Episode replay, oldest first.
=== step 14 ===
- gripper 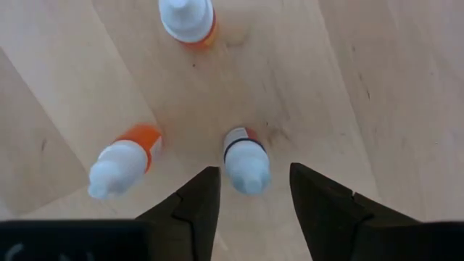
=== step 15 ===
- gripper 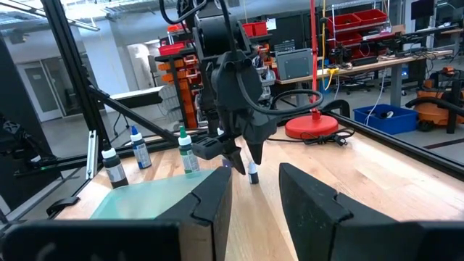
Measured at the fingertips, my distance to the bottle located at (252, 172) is 35 cm.
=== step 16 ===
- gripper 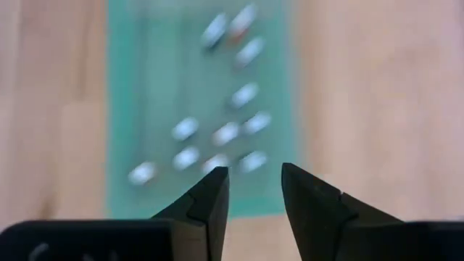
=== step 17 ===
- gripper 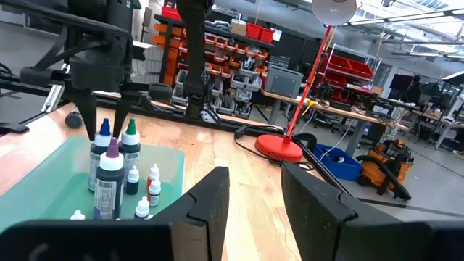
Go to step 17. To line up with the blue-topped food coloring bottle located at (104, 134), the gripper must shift left.
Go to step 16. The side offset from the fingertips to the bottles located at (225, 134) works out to 2 cm to the left.
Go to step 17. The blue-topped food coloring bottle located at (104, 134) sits 34 cm from the camera.
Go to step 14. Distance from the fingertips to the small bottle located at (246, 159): 3 cm.
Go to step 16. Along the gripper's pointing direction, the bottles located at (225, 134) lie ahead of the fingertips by 13 cm.
